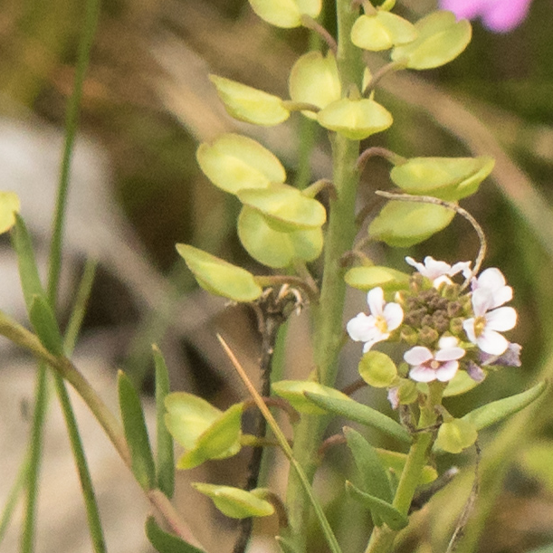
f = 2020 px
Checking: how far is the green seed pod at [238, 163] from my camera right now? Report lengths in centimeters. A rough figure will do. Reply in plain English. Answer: In this image, the depth of the green seed pod at [238, 163] is roughly 14 cm.
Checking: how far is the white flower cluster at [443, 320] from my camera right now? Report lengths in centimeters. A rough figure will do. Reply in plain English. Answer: In this image, the depth of the white flower cluster at [443, 320] is roughly 13 cm.
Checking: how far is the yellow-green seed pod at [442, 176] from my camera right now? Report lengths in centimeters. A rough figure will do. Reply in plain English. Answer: In this image, the depth of the yellow-green seed pod at [442, 176] is roughly 14 cm.
